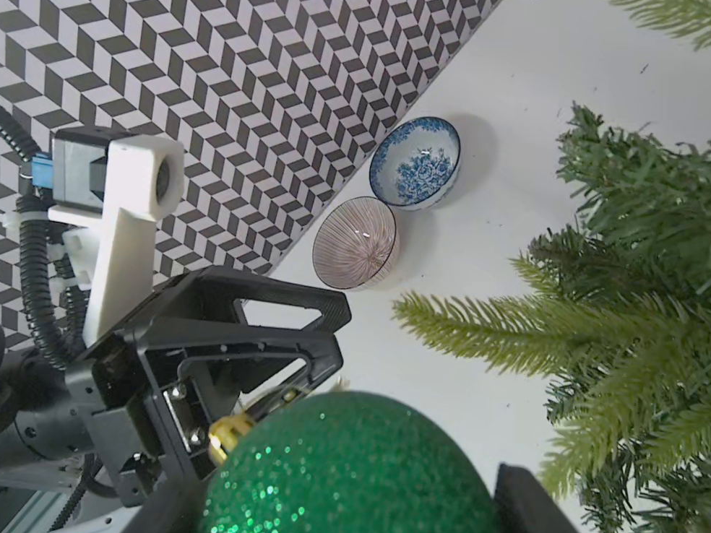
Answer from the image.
Which object, the green ball at (x=346, y=523) or the surface at (x=16, y=406), has more distance to the camera? Reply in plain English.

I'd go with the surface at (x=16, y=406).

How far is the green ball at (x=346, y=523) away from the surface at (x=220, y=400)? Reply in plain English.

Approximately 15.5 centimeters.

Quick sanity check: the surface at (x=151, y=206) more than 10 centimeters out from the camera?

Yes.

Estimate how far the surface at (x=506, y=93) lies from the surface at (x=16, y=406) in the physical scene. Reply in plain English.

61.6 centimeters or so.

Based on this photo, what's the distance between the surface at (x=54, y=380) and the surface at (x=295, y=408)? Reply in plain English.

Roughly 17.2 centimeters in a straight line.

How far off is the surface at (x=54, y=380) from whoever took this picture? Reply in plain English.

Roughly 20.3 centimeters from the viewpoint.

Can you measure the surface at (x=96, y=309) to the surface at (x=151, y=206)? Reply in plain English.

roughly 4.7 centimeters

Say the depth of the surface at (x=506, y=93). Reply in plain English.

The depth is 64.2 centimeters.

